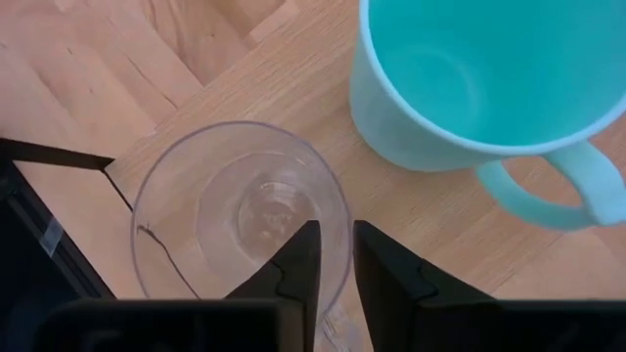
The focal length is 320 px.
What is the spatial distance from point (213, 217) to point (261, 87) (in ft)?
0.262

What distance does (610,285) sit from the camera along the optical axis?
0.562 ft

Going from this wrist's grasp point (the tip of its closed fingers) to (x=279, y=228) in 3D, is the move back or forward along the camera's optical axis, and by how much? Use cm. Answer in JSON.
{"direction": "forward", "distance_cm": 6.7}

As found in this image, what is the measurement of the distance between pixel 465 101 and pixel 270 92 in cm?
10.9

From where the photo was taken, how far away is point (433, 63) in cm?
17.2

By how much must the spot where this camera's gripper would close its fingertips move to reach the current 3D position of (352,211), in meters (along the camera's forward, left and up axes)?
(0.070, -0.012, 0.000)

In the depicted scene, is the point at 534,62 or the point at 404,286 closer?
the point at 404,286

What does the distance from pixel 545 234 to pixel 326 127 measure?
134 mm

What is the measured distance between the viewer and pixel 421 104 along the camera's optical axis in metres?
0.176

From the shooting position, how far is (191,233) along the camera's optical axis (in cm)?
18.1

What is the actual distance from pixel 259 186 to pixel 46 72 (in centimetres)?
20.5

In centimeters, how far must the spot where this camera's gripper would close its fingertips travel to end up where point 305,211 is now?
6.9

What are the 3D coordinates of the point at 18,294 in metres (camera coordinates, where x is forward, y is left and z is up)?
(0.233, 0.217, -0.086)

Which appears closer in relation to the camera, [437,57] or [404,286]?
[404,286]

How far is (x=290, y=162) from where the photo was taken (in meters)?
0.180

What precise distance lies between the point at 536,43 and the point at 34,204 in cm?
32.9

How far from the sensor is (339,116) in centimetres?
18.3

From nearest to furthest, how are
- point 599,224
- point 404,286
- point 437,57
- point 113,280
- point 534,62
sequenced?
point 404,286 < point 599,224 < point 534,62 < point 437,57 < point 113,280

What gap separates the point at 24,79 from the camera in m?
0.243

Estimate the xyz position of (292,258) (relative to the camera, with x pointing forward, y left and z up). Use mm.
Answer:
(75, 5, -19)

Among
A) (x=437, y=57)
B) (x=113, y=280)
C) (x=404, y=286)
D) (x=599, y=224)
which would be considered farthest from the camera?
(x=113, y=280)

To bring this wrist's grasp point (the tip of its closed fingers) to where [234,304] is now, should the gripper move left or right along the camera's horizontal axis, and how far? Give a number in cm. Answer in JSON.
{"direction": "left", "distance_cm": 1.9}

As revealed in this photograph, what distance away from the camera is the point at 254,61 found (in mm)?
187

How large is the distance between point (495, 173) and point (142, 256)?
0.191 metres

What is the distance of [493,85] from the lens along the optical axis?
16.0 cm

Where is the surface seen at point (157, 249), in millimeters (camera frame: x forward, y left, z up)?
(181, 89, -41)

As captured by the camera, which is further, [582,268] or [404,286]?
[582,268]
